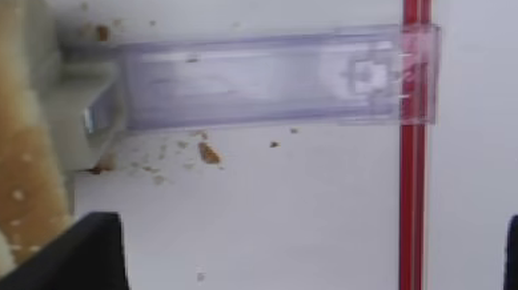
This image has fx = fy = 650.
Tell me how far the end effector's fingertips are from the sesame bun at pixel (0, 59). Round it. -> About 4 inches from the sesame bun at pixel (0, 59).
